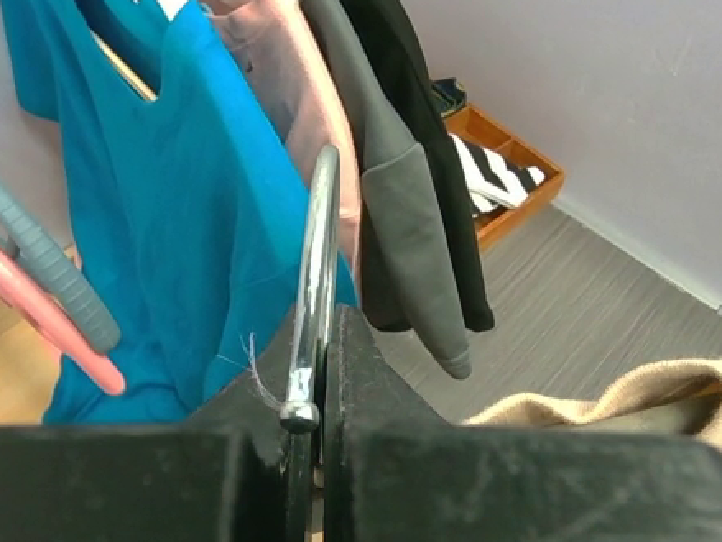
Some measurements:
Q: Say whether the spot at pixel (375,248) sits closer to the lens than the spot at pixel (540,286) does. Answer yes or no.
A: Yes
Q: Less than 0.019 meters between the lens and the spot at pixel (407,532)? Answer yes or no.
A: No
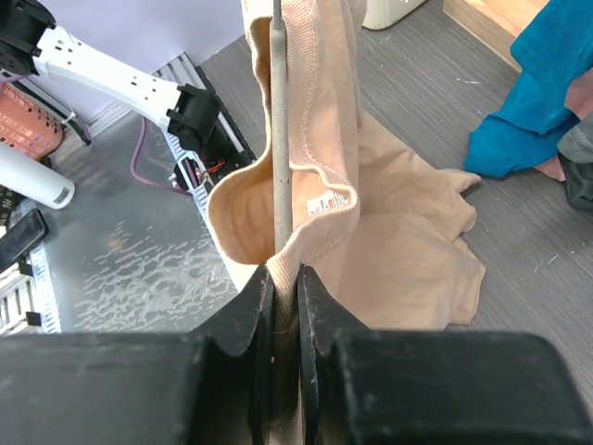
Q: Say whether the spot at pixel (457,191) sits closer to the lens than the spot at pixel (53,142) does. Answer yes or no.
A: Yes
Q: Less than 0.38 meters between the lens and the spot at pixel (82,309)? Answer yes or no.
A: No
